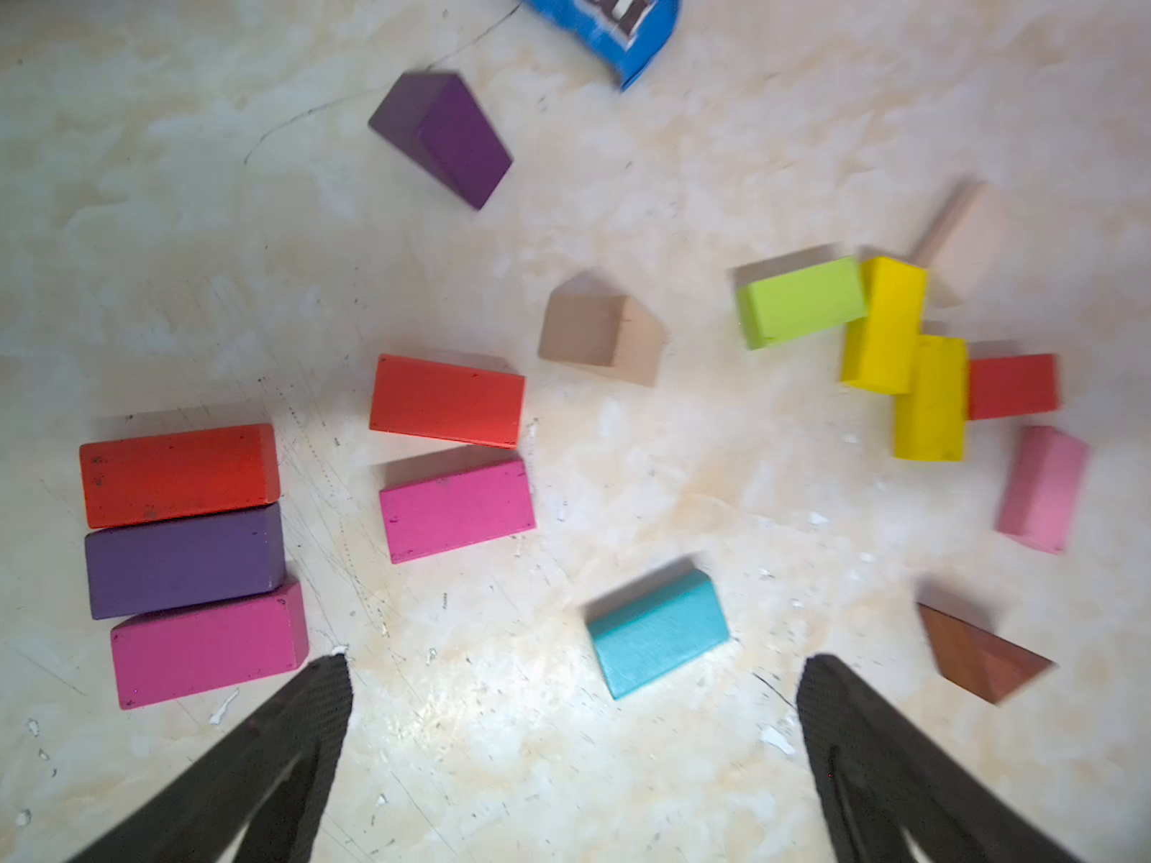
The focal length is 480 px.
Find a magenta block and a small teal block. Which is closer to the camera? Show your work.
Magenta block: pixel (1049, 469), depth ≈ 26.2 cm
Small teal block: pixel (651, 636), depth ≈ 21.5 cm
Compare the depths: 21.5 < 26.2
Closer to the camera: small teal block
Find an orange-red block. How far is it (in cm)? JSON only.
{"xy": [157, 477], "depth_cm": 17.9}
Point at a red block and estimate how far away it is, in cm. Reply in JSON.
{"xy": [1011, 382], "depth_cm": 25.9}
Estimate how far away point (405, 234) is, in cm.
21.2
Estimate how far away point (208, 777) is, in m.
0.066
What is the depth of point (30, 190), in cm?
18.5
